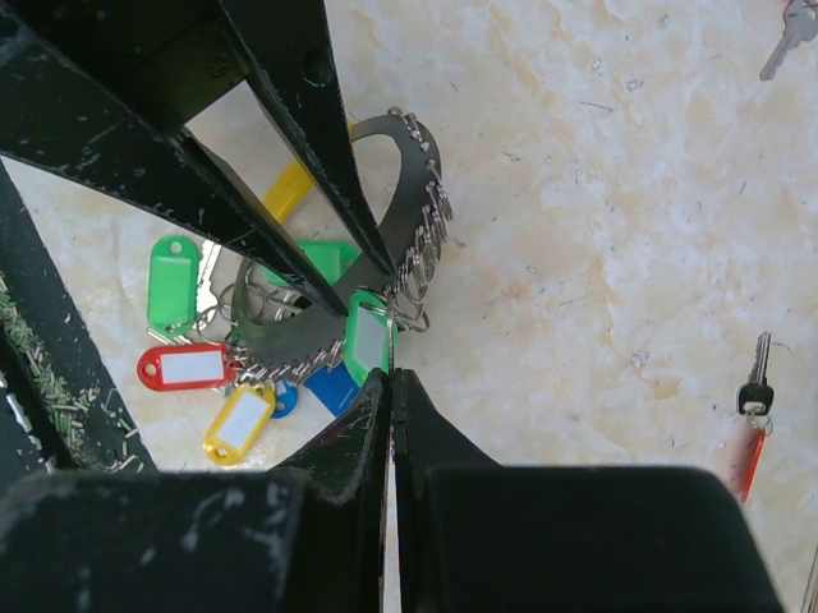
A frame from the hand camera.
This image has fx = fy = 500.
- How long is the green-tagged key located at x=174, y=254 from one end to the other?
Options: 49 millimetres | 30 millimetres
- 49 millimetres
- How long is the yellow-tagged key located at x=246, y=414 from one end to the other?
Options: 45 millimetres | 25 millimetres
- 45 millimetres
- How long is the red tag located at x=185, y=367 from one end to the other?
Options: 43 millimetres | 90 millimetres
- 43 millimetres
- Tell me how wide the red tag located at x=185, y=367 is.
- 22 millimetres.
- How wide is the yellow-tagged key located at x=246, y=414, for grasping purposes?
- 22 millimetres.
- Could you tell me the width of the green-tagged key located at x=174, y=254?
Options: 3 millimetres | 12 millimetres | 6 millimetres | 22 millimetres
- 22 millimetres
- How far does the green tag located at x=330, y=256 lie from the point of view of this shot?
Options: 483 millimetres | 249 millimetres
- 249 millimetres
